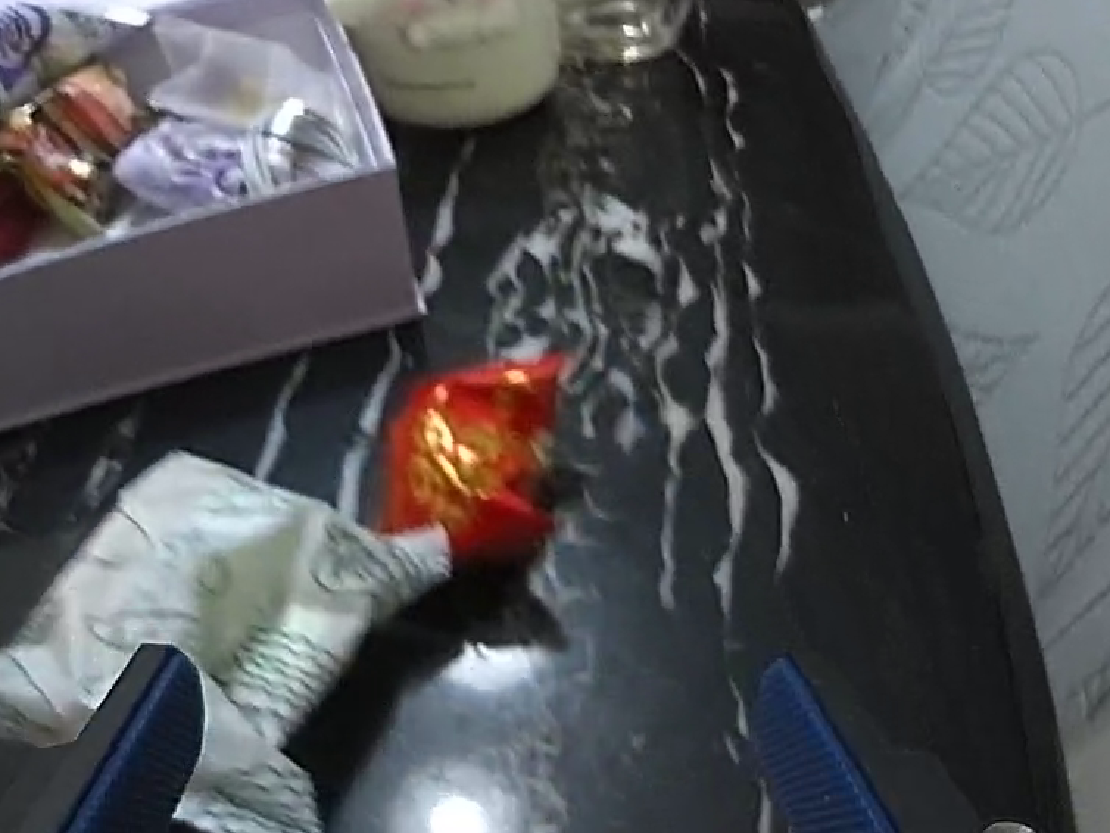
> Hey, quick question: would the small red packet at pixel (480, 445) be narrow enough for the gripper if the fingers open to 6 centimeters?
Yes.
> Is the open lilac box at pixel (149, 305) supposed to come closer to the camera or go farther from the camera to get to the white printed packet at pixel (223, 599)?
Closer.
> Using the wrist camera's axes, express the position of the open lilac box at pixel (149, 305) relative to the small red packet at pixel (480, 445) as left/right, up/down and forward/back distances. Measure in cm.
10.5 centimeters left, 4.2 centimeters up, 5.1 centimeters forward.
> As the image shows it, is the white printed packet at pixel (223, 599) left or right of the small red packet at pixel (480, 445)?
Left.
